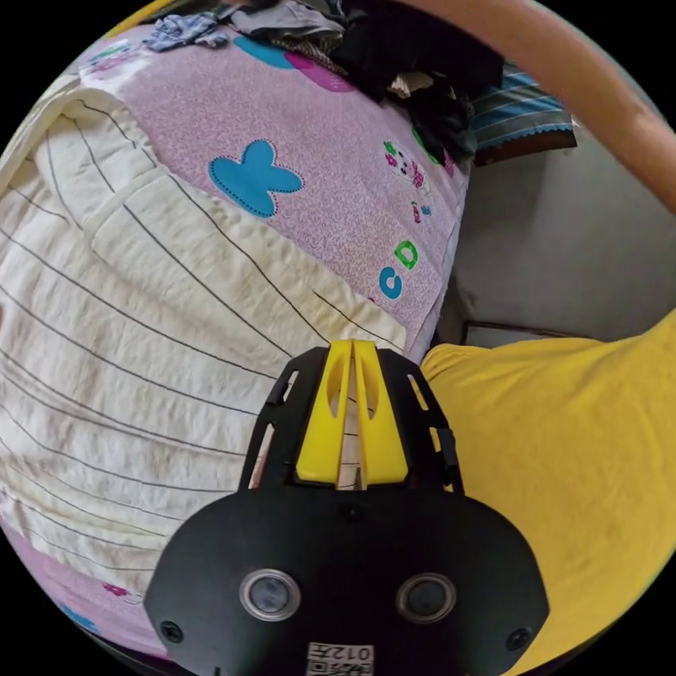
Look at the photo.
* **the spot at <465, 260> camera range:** 187.6 cm
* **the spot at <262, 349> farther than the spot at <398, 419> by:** 7.1 cm
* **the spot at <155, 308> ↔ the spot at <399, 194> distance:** 34.1 cm
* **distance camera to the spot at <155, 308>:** 10.8 cm
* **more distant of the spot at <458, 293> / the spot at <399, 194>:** the spot at <458, 293>
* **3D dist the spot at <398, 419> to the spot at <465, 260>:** 232.5 cm
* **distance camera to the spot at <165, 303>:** 11.3 cm
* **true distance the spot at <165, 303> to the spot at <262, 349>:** 7.2 cm
